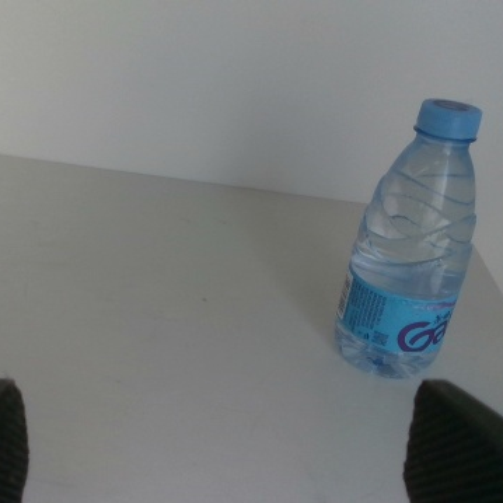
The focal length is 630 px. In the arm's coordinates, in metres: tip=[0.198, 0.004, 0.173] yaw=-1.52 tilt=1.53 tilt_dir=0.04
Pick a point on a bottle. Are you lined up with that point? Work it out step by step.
Bottle: at (409, 258)
Spot straight below the gripper: below the picture
Offset right in the picture: about 0.121 m
Offset up in the picture: about 0.225 m
Picture right, in the arm's axes = (cos(yaw), sin(yaw)) = (cos(-1.52), sin(-1.52)) = (0.051, -0.999)
Picture up, in the arm's axes = (-sin(yaw), cos(yaw)) = (0.999, 0.051)
Move = offset right * picture right + offset up * picture up = 0.121 * (0.051, -0.999) + 0.225 * (0.999, 0.051) = (0.231, -0.109) m
Target = tip + move = (0.198, 0.004) + (0.231, -0.109) = (0.429, -0.105) m
Distance to move = sqrt(0.231^2 + (-0.109)^2) = 0.255 m
Lined up (within 0.02 m)? 0.255 >= 0.02, so no
